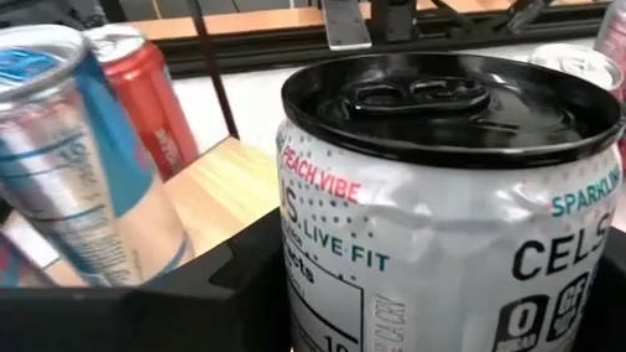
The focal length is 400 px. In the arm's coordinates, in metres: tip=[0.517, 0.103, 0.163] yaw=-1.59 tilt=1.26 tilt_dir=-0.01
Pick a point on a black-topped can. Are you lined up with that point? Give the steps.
Black-topped can: pixel (449, 165)
Where the gripper would land, going straight down: (409, 208)
Gap right in the picture: about 0.001 m
Gap up in the picture: about -0.037 m, after correcting for the viewing angle (in raw pixels, the point is above the landing spot)
Picture right, in the arm's axes = (cos(yaw), sin(yaw)) = (cos(-1.59), sin(-1.59)) = (-0.019, -1.000)
Picture up, in the arm's axes = (-sin(yaw), cos(yaw)) = (1.000, -0.019)
Move = gap right * picture right + gap up * picture up = 0.001 * (-0.019, -1.000) + (-0.037) * (1.000, -0.019) = (-0.037, 0.000) m
New position = tip + move = (0.517, 0.103) + (-0.037, 0.000) = (0.480, 0.103) m
Distance to move = sqrt((-0.037)^2 + 0.000^2) = 0.037 m
Lined up (within 0.02 m)? 0.037 >= 0.02, so no
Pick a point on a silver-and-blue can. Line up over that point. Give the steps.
Silver-and-blue can: pixel (62, 158)
Where the gripper would land, going straight down: (409, 208)
Gap right in the picture: about -0.126 m
Gap up in the picture: about 0.037 m
Picture right, in the arm's axes = (cos(yaw), sin(yaw)) = (cos(-1.59), sin(-1.59)) = (-0.019, -1.000)
Picture up, in the arm's axes = (-sin(yaw), cos(yaw)) = (1.000, -0.019)
Move = gap right * picture right + gap up * picture up = -0.126 * (-0.019, -1.000) + 0.037 * (1.000, -0.019) = (0.039, 0.125) m
New position = tip + move = (0.517, 0.103) + (0.039, 0.125) = (0.556, 0.228) m
Distance to move = sqrt(0.039^2 + 0.125^2) = 0.131 m
Lined up before the move (within 0.02 m)? 0.131 >= 0.02, so no
